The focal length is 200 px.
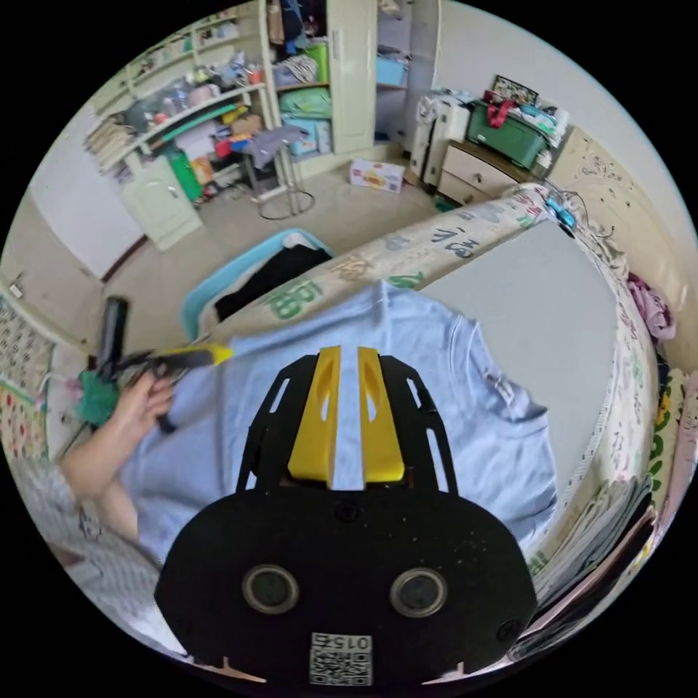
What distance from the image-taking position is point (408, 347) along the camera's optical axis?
284 millimetres

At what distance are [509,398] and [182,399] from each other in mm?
495

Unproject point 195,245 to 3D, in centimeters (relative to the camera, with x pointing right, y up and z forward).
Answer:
(-119.1, 84.8, 122.6)

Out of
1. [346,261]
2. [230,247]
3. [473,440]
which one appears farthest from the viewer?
[230,247]

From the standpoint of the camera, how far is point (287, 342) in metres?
0.29

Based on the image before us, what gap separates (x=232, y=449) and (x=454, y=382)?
314 mm

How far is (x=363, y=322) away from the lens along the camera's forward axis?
0.29 metres

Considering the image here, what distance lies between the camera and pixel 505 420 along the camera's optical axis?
0.778ft

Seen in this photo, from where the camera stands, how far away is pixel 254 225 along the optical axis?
1.25 m

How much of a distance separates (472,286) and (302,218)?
1.34 metres

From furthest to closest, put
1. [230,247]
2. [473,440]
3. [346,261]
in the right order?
[230,247], [346,261], [473,440]

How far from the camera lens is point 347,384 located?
10.31 inches

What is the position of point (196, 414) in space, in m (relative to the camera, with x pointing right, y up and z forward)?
(-0.216, -0.089, 0.243)

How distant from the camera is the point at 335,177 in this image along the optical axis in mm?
1458

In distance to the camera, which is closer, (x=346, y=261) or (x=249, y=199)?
(x=346, y=261)

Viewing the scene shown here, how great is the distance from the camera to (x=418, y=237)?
0.43 metres

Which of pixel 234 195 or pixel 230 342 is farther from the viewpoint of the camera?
pixel 234 195

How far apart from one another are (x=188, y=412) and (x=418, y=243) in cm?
55.1

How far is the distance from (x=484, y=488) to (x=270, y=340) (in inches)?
14.54

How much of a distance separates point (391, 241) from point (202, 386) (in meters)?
0.47

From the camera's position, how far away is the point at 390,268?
372 millimetres

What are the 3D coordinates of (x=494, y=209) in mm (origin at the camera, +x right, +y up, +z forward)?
(543, 524, 516)

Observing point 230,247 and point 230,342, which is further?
point 230,247
